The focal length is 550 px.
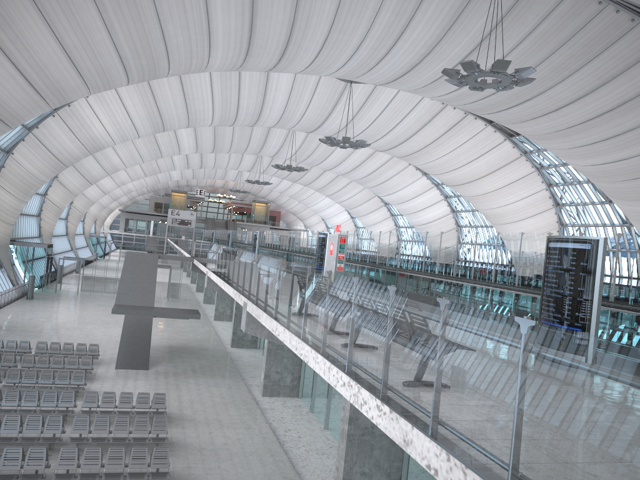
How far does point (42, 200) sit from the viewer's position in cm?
5799

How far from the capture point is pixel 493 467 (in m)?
3.43

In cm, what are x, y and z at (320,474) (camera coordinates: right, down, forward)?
(3, 666, 1573)

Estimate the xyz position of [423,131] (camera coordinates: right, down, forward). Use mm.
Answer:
(8991, -9425, 48176)

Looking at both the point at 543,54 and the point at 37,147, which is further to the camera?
the point at 37,147

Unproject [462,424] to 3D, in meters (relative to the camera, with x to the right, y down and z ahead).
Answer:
(0.98, 1.26, 3.80)

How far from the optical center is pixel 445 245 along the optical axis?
16698 millimetres

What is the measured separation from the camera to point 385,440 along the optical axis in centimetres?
1366

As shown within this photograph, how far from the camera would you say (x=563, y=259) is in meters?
7.89

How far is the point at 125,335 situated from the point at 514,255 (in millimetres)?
20342

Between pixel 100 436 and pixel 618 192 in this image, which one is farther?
pixel 618 192

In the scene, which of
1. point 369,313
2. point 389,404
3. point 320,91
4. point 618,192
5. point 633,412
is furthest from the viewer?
point 320,91

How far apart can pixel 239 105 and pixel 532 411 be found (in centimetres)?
4377

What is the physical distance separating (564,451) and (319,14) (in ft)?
86.7

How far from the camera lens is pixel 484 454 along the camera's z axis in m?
3.53

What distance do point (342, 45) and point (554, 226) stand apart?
3318cm

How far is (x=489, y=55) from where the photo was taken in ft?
97.6

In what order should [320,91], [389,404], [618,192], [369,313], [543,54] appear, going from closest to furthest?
[389,404], [369,313], [543,54], [618,192], [320,91]

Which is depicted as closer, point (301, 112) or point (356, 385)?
point (356, 385)

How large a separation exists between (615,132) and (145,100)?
106ft

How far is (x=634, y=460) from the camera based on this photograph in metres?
2.48

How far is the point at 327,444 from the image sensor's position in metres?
18.2

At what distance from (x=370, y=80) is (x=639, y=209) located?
2146 cm
